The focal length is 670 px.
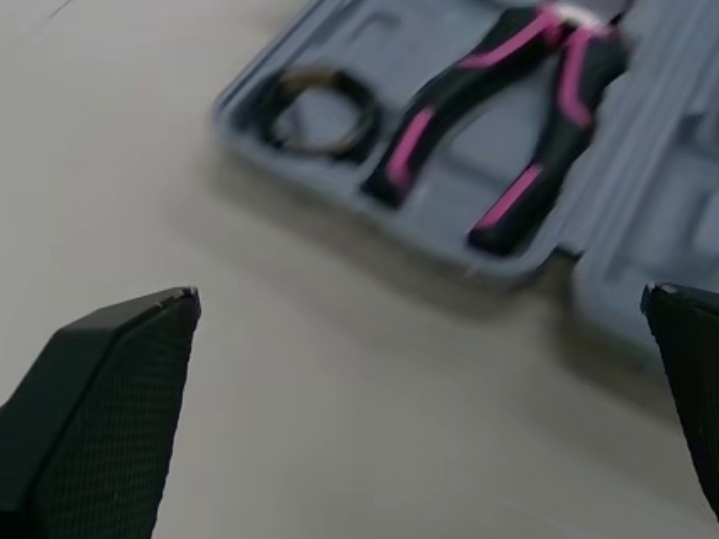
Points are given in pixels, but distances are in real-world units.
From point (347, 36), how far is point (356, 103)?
3.1 centimetres

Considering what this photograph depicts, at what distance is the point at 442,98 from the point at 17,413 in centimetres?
17.6

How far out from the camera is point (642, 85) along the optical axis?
0.691ft

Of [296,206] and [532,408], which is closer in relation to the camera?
[532,408]

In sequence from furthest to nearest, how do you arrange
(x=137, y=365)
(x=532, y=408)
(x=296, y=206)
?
(x=296, y=206), (x=532, y=408), (x=137, y=365)

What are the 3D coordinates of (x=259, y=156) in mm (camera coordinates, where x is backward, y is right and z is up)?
(-208, -31, 35)

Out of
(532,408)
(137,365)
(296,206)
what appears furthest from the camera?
(296,206)

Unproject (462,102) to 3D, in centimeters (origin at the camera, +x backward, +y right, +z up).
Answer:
(-21.9, 3.4, 5.5)

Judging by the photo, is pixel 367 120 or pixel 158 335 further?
pixel 367 120

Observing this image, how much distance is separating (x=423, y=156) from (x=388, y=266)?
0.126 ft

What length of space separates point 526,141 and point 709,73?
0.064 meters

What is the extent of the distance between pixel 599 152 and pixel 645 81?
3.4 cm

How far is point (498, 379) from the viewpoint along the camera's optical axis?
0.177 meters

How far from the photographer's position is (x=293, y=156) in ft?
0.693

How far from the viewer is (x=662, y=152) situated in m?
0.191

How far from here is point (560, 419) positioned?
169mm

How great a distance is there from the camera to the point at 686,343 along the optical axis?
9.0cm

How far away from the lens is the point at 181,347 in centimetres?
9.5

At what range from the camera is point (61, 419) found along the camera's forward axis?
0.204 feet

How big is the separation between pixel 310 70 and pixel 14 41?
0.133 meters

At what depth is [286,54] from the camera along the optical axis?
228mm

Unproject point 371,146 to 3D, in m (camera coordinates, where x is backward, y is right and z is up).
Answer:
(-0.214, 0.004, 0.040)

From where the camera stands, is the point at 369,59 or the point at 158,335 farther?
the point at 369,59
